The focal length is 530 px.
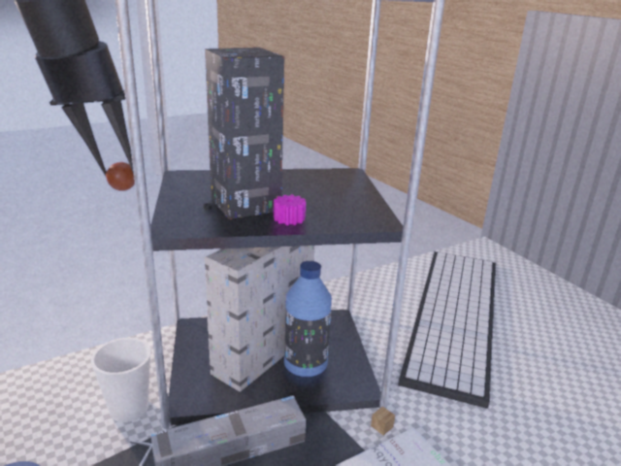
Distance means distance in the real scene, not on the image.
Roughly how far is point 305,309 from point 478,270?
0.495 metres

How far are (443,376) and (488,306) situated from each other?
0.227 metres

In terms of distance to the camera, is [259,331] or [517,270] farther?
[517,270]

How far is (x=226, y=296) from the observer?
689 millimetres

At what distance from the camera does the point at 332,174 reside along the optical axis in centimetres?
79.2

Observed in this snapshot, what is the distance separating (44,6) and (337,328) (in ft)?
2.005

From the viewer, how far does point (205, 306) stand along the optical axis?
7.467 feet

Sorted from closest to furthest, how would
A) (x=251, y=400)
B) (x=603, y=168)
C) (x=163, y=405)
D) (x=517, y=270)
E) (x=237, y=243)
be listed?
(x=237, y=243), (x=163, y=405), (x=251, y=400), (x=603, y=168), (x=517, y=270)

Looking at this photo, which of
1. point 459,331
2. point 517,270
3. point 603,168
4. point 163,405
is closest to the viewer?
point 163,405

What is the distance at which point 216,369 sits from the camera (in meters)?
0.761

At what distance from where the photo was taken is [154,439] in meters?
0.633

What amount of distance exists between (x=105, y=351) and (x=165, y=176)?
0.253m

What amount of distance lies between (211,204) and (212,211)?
0.011 metres

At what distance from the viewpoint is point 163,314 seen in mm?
2213

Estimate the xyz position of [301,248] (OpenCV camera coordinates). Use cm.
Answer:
(-1.3, 2.2, 76.6)

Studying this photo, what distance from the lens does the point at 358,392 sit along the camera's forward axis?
75.5 centimetres

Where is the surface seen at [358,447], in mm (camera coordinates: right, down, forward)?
(62, 276, 685)

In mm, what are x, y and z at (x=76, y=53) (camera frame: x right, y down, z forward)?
(-278, -212, 630)

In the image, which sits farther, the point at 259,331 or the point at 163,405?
the point at 259,331

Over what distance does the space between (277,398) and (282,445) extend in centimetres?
7.5

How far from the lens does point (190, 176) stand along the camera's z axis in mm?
760

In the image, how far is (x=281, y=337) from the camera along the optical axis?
796 mm
